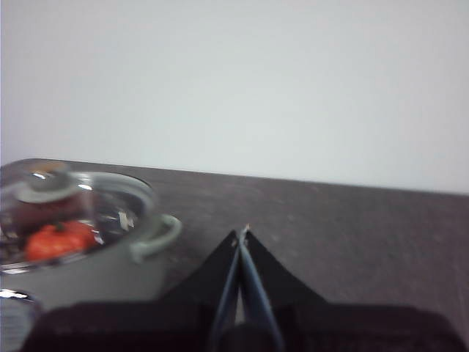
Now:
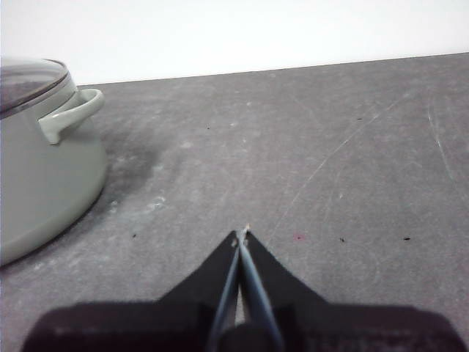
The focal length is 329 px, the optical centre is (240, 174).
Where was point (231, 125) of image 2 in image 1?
[274, 239]
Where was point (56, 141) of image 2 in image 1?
[140, 263]
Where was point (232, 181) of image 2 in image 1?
hidden
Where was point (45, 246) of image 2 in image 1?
hidden
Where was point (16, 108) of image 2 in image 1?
[119, 239]
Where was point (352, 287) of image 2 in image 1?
out of view
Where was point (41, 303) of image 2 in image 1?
out of view
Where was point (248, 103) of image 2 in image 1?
[291, 217]
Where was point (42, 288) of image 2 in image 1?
out of view
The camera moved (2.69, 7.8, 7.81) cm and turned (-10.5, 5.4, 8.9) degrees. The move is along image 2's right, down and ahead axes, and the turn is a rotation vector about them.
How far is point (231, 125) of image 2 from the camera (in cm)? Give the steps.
Match in image 1: (274, 239)
Lens distortion: small
Corrected for the turn = (274, 239) rotated by (10.5, -5.4, -8.9) degrees = (247, 174)
Disparity in y = 174 - 125 = 49 px
Pixels from centre = 174 - 174 = 0 px
Depth = (focal length * move down - pixels from centre * move ahead) / disparity = (329 * 7.8 - 0 * 7.81) / 49 = (2566.2 - 0) / 49 = 2566.2 / 49 = 52.4 cm
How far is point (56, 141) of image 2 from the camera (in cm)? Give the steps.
Match in image 1: (140, 263)
Lens distortion: small
Corrected for the turn = (140, 263) rotated by (10.5, -5.4, -8.9) degrees = (120, 219)
Disparity in y = 219 - 141 = 78 px
Pixels from centre = 219 - 174 = 45 px
Depth = (focal length * move down - pixels from centre * move ahead) / disparity = (329 * 7.8 - 45 * 7.81) / 78 = (2566.2 - 351.45) / 78 = 2214.75 / 78 = 28.4 cm
